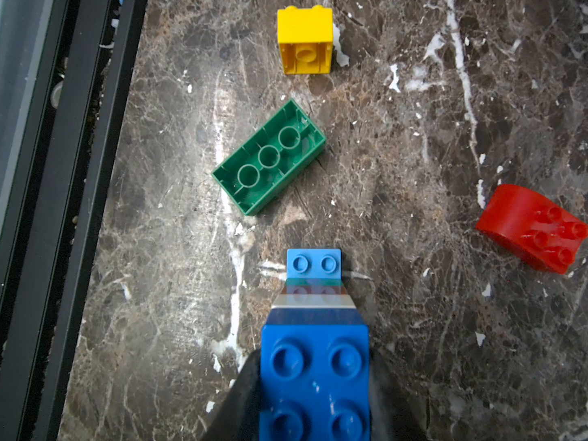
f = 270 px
> Ignore everything else; how wide is the long green brick at (272, 157)? Give it in centimeters.
About 3.4 cm.
> Estimate the physical length of the long green brick at (272, 157) from the picture. Give it in centimeters.
I'd say 6.5 cm.
> In three-dimensional space, how far apart are the long green brick at (272, 157) and the blue lego brick at (313, 358)? Give it in centimeters.
11.6 cm or so.
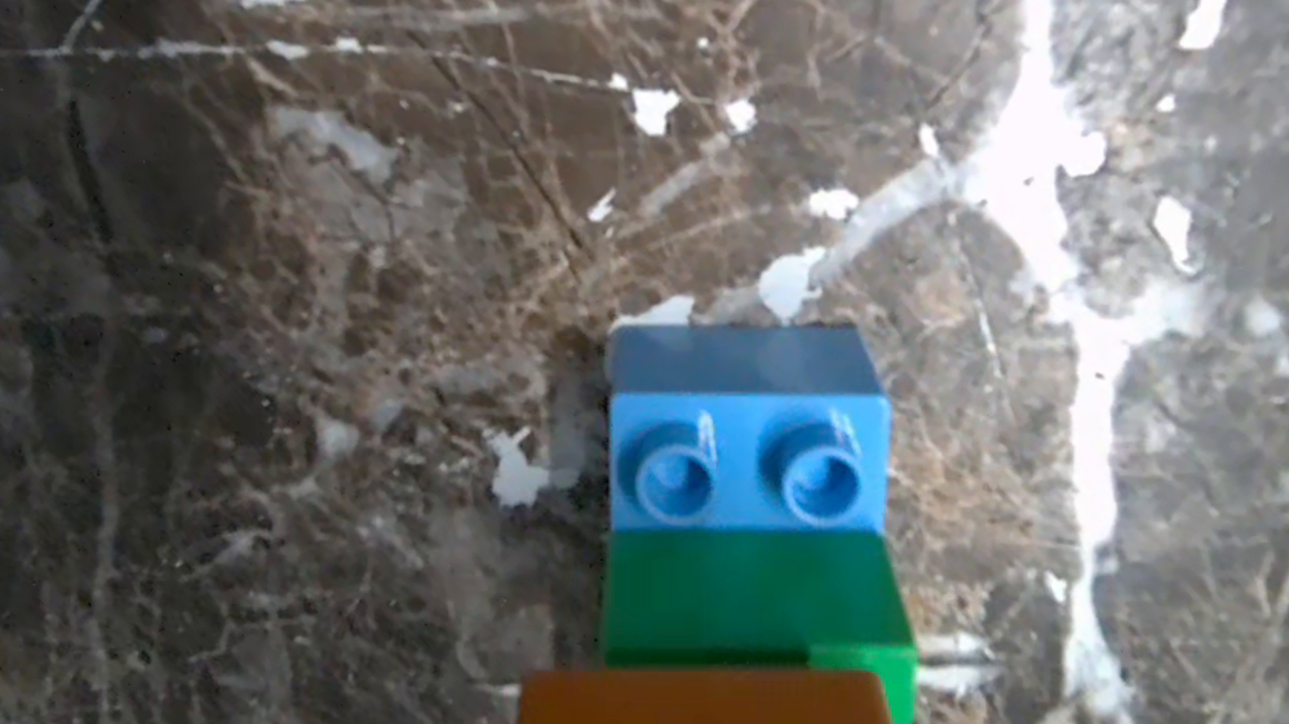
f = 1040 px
> Ignore everything else; how wide is the small light blue square brick? Give it in centimeters.
About 3.2 cm.
